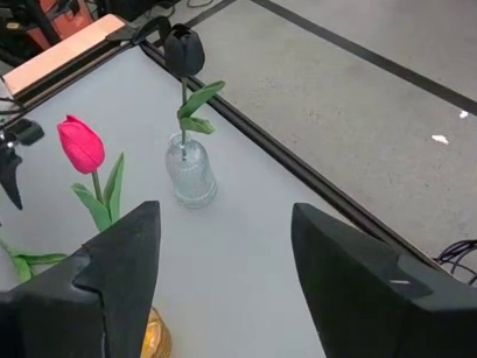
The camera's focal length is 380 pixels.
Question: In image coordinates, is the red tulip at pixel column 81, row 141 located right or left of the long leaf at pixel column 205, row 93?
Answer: left

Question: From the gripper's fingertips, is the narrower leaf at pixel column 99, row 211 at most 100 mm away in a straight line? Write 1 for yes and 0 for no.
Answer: 0

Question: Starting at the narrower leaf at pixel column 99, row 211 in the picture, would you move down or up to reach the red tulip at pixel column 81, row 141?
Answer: up

